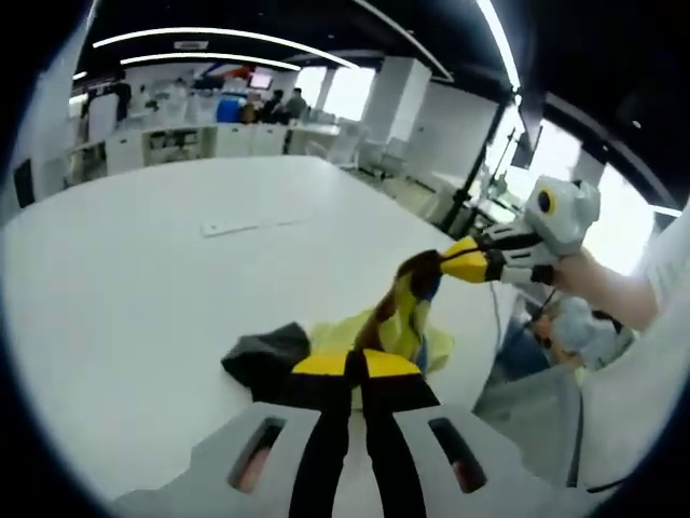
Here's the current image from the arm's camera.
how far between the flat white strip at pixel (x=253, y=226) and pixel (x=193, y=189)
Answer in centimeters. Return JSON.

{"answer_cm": 29.9}

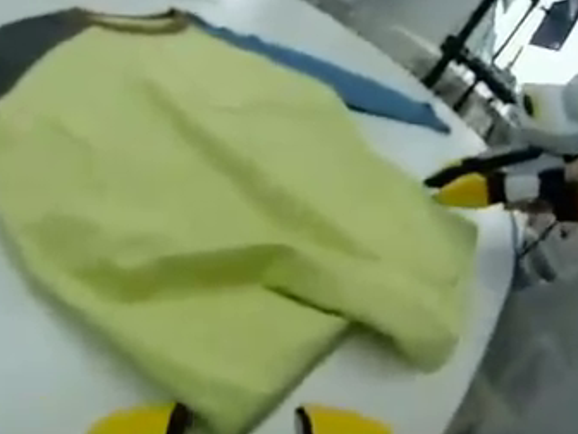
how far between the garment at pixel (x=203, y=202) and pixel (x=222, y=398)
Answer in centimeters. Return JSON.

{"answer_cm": 9.9}

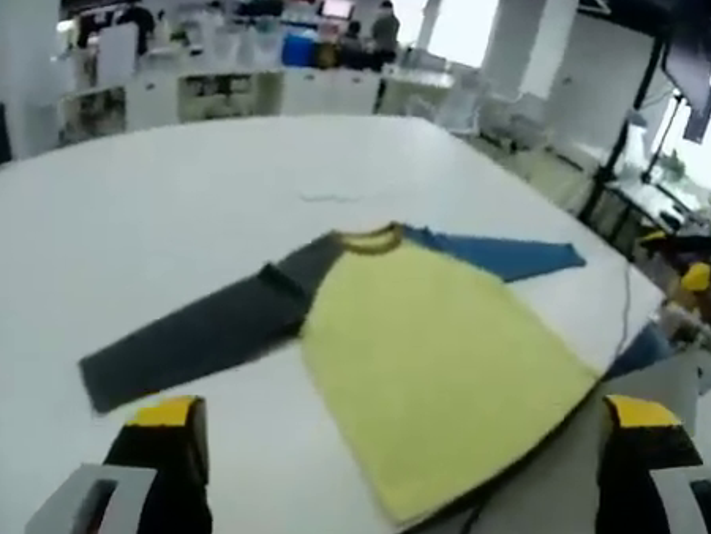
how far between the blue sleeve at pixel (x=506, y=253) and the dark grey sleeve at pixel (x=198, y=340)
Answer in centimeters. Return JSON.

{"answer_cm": 56.3}

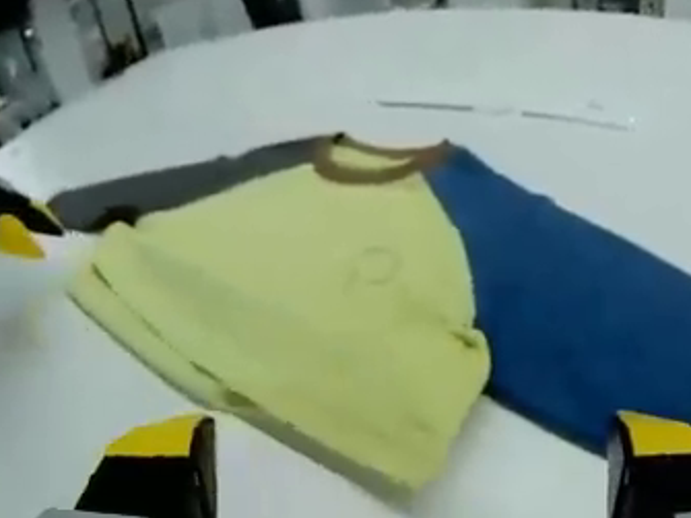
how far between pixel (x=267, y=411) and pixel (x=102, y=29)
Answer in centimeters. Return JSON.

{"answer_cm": 674.2}

